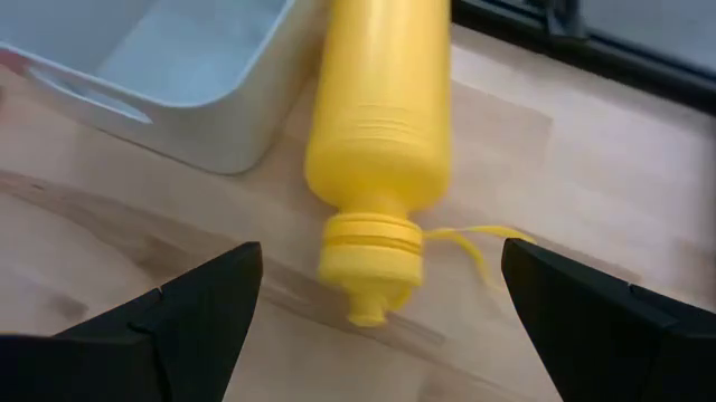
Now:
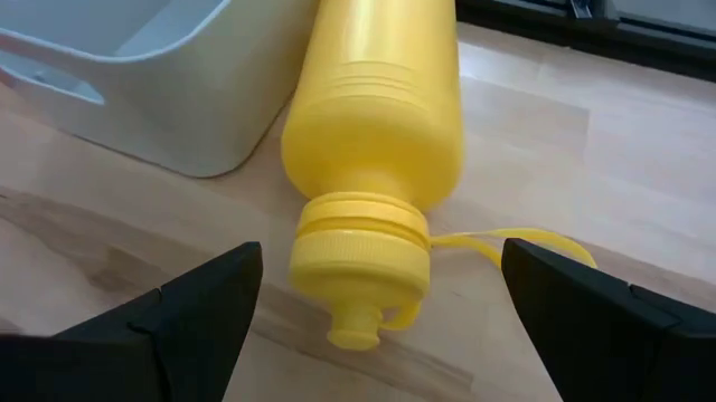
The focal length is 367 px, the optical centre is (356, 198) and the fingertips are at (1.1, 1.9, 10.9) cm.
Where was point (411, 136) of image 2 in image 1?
[412, 169]
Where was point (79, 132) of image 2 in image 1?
[106, 129]
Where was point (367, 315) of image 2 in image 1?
[376, 302]
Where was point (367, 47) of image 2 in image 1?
[377, 91]
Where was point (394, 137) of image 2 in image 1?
[399, 171]
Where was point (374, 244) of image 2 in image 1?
[383, 257]
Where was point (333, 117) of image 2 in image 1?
[351, 154]
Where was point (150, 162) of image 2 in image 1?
[175, 158]
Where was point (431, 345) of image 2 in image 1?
[416, 315]
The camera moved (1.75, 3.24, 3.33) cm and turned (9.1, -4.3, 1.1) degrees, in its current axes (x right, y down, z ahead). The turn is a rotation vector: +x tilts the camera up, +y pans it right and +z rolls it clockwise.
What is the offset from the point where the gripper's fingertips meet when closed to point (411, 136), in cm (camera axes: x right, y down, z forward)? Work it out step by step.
Same point in image 1: (412, 169)
Lens distortion: small
Without the rotation = (412, 169) rotated by (-9.1, 4.3, -1.1) degrees = (441, 226)
Disparity in y = 226 - 136 = 90 px
Pixels from centre = 226 - 198 = 28 px
Depth = (focal length * move down - pixels from centre * move ahead) / disparity = (367 * 3.24 - 28 * 3.33) / 90 = (1189.08 - 93.24) / 90 = 1095.84 / 90 = 12.2 cm
Right of the camera = (x - centre x) * depth / focal length = (411 - 356) * 12.2 / 367 = 1.8 cm
Down from the camera = (y - centre y) * depth / focal length = (136 - 198) * 12.2 / 367 = -2.1 cm
Offset = (right, down, depth) - fingertips = (1.8, -2.1, 12.2) - (1.1, 1.9, 10.9) = (0.7, -4.0, 1.3) cm
Between the fingers? no
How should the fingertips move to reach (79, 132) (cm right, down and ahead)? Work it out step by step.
Same point in image 1: (106, 129)
Lens distortion: small
Without the rotation = (106, 129) rotated by (-9.1, 4.3, -1.1) degrees = (147, 194)
Disparity in x = 147 - 79 = 68 px
Pixels from centre = 147 - 356 = -209 px
Depth = (focal length * move right - pixels from centre * move ahead) / disparity = (367 * 1.75 - (-209) * 3.33) / 68 = (642.25 - (-695.97)) / 68 = 1338.22 / 68 = 19.7 cm
Right of the camera ~ -15.1 cm
Down from the camera ~ -3.6 cm
Offset = (right, down, depth) - fingertips = (-15.1, -3.6, 19.7) - (1.1, 1.9, 10.9) = (-16.2, -5.5, 8.8) cm
Between the fingers? no
